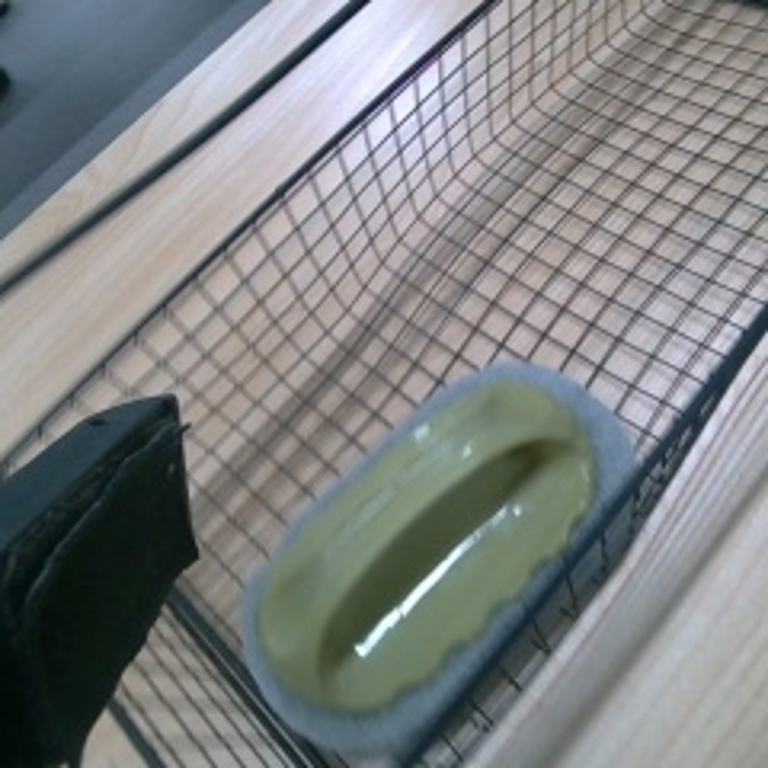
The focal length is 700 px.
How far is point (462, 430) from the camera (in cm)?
20.8
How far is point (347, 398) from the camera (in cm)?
27.2
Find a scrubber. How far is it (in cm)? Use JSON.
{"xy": [427, 542], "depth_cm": 19.6}
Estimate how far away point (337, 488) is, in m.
0.214
